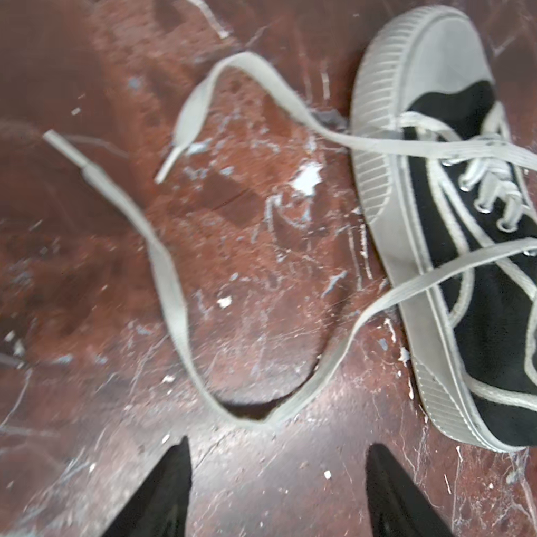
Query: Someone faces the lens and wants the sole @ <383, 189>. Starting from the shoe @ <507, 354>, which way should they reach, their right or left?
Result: right
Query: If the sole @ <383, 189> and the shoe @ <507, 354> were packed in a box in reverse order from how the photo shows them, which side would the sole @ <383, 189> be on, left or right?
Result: right
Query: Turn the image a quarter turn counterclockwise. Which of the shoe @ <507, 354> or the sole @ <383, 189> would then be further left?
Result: the sole
